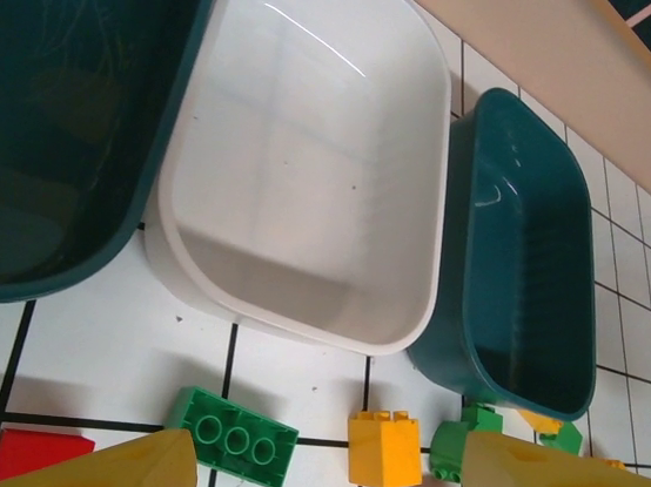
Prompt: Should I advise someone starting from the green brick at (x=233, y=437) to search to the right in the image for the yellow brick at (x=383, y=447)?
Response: Yes.

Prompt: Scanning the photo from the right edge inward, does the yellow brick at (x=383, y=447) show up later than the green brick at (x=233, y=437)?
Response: No.

